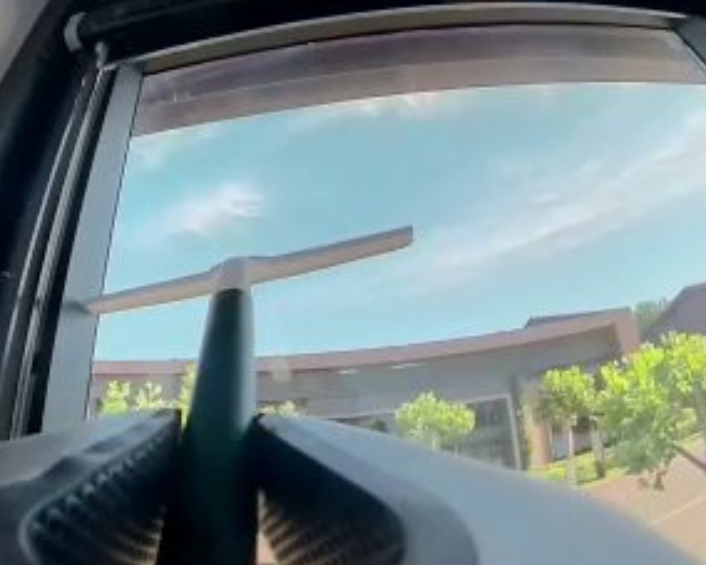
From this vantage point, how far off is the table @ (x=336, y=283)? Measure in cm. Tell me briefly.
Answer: I can't find the table in this picture.
Length of the straight line joining the handle @ (x=202, y=499) and point (x=297, y=501)? Measure in cm. Answer in a sentence.
Answer: The 3D distance between the handle @ (x=202, y=499) and point (x=297, y=501) comes to 2.6 cm.
In this picture, how far from the camera is point (x=311, y=429)? Measure in cm. Tell me briefly.
Answer: The distance between the lens and point (x=311, y=429) is 10.4 cm.
Give me the depth of point (x=212, y=449). Measure in cm. Tell me briefly.
Answer: The distance between the lens and point (x=212, y=449) is 9.9 cm.
